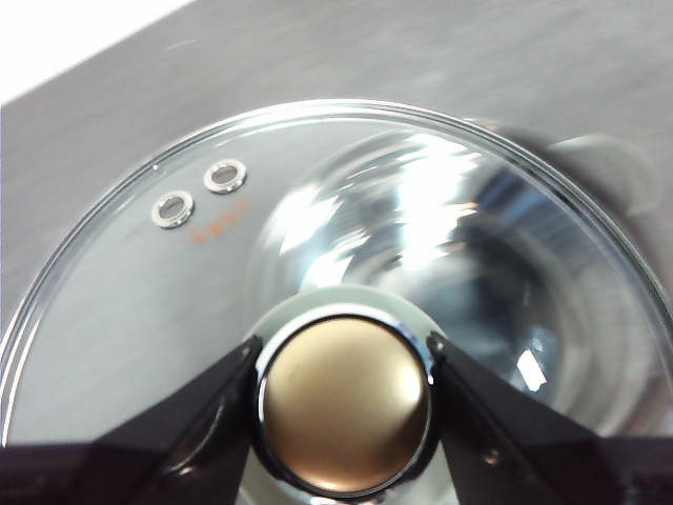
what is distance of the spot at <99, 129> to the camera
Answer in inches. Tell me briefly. 21.2 inches, roughly.
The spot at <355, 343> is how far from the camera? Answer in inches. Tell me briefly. The spot at <355, 343> sits about 4.2 inches away.
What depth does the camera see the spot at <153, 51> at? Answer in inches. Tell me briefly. Somewhere near 22.8 inches.
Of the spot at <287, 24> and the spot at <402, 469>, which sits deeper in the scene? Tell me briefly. I think the spot at <287, 24>.
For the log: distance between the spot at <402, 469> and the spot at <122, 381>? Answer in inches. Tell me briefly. Around 15.5 inches.
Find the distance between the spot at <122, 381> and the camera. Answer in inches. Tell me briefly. Roughly 16.8 inches.
